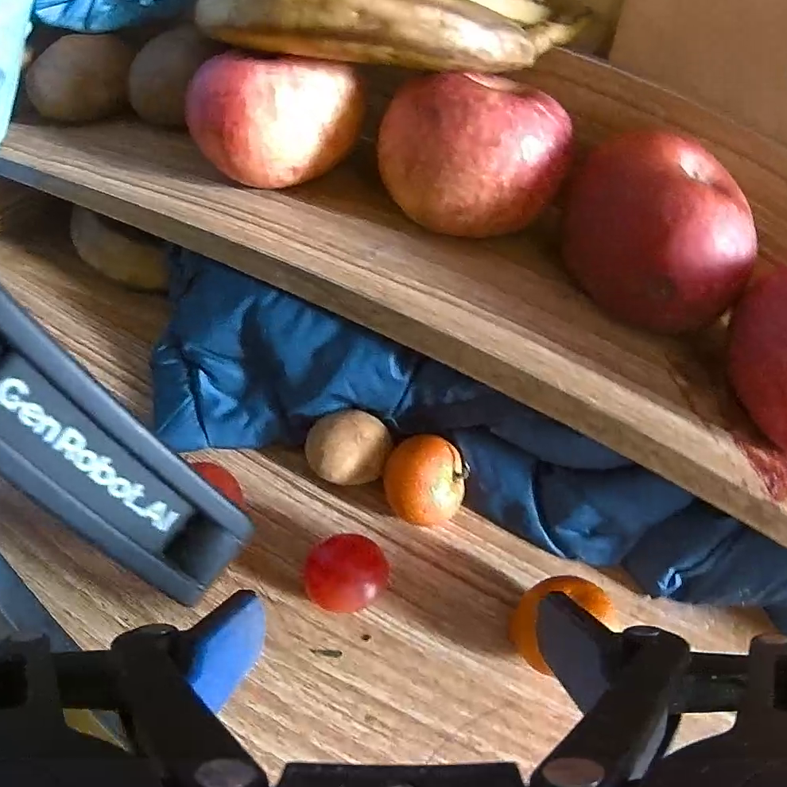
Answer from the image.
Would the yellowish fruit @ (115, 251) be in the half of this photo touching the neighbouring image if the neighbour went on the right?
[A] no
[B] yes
[A]
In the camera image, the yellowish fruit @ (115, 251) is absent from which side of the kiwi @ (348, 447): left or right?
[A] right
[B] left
[A]
